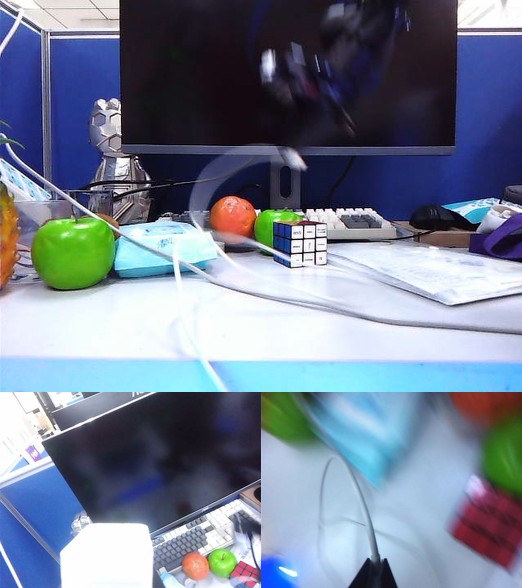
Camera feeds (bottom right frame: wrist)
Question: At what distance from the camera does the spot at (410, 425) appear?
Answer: about 0.223 meters

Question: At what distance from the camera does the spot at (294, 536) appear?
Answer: about 0.328 meters

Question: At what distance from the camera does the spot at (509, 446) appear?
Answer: about 0.163 meters

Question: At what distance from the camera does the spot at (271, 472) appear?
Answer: about 0.358 meters

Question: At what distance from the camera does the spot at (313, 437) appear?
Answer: about 0.277 meters

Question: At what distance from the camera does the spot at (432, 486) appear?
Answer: about 0.251 meters

